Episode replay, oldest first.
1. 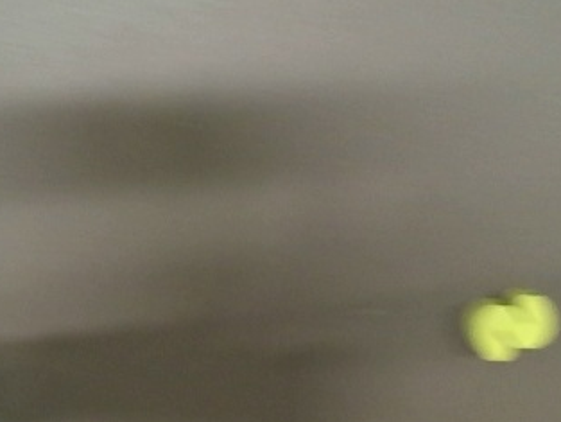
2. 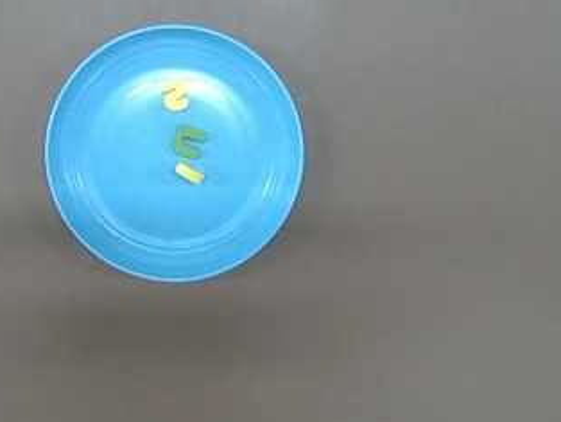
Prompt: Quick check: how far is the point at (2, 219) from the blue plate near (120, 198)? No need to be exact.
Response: ~0.10 m

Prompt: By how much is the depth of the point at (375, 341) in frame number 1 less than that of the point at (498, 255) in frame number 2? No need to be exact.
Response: 0.36 m

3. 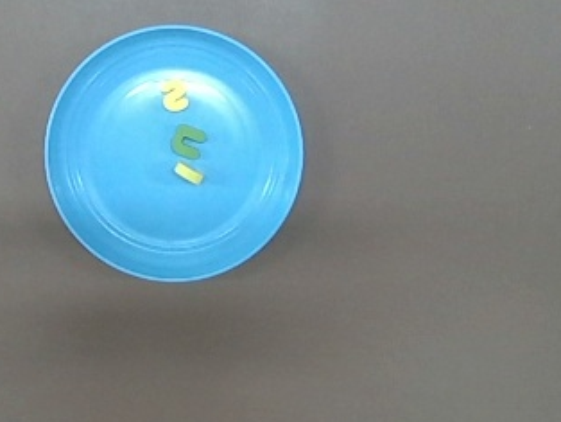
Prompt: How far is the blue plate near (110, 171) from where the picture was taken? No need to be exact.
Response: ~0.53 m

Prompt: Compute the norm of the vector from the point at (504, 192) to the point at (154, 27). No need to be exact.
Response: ~0.31 m

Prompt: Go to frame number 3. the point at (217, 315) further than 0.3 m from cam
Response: yes

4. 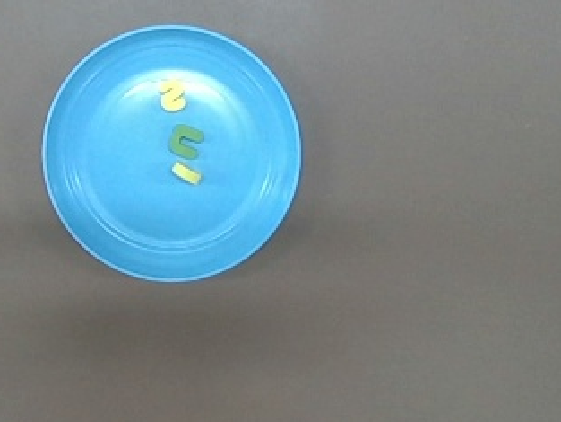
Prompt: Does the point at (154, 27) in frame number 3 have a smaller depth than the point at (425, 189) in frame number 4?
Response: yes

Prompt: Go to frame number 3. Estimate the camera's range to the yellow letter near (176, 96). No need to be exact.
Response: ~0.53 m

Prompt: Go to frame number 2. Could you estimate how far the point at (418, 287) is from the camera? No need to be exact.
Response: ~0.60 m

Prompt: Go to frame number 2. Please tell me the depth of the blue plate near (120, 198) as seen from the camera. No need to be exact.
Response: ~0.54 m

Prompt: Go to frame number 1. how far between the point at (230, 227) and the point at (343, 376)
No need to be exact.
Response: ~0.07 m

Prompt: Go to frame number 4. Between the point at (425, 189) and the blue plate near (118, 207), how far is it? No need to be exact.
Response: ~0.25 m

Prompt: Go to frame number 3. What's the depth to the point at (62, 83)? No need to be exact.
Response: ~0.52 m

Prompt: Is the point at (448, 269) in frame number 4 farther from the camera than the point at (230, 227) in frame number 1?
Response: yes

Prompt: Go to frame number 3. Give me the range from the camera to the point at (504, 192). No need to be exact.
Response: ~0.60 m

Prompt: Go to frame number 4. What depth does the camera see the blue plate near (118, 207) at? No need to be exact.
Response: ~0.54 m

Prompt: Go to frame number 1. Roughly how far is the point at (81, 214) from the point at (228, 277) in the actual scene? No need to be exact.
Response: ~0.05 m

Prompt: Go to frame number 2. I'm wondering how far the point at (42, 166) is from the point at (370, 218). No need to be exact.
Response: ~0.27 m

